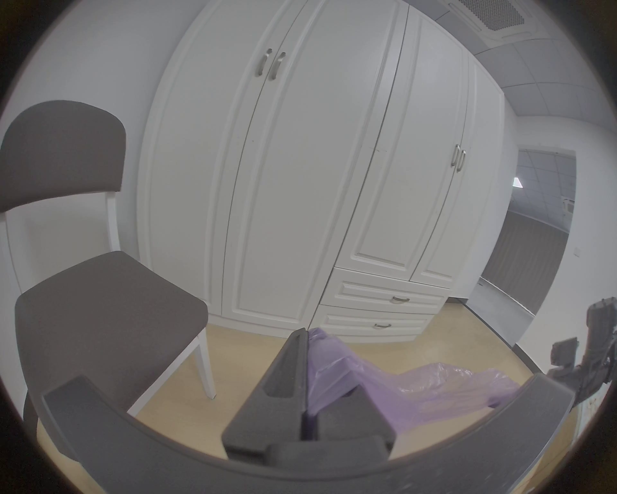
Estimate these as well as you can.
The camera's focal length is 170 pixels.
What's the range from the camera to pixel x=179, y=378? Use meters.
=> 0.401 meters
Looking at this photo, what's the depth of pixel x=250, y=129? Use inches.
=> 16.5 inches
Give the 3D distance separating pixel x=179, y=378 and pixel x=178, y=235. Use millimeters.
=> 528 millimeters
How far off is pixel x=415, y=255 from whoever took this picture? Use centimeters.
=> 66.0 centimeters
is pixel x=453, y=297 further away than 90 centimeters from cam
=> yes
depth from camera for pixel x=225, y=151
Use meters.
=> 0.433 meters
